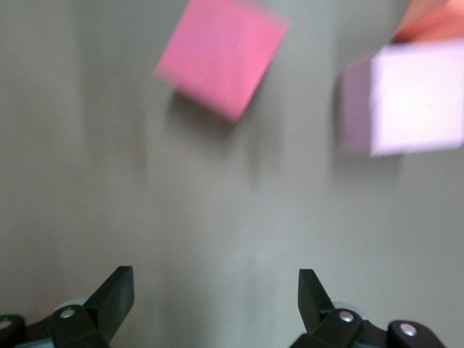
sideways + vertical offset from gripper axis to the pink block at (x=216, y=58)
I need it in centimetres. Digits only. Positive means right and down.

(-0.1, -13.4)

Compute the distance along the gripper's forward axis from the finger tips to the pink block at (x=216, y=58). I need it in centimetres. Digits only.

2.0

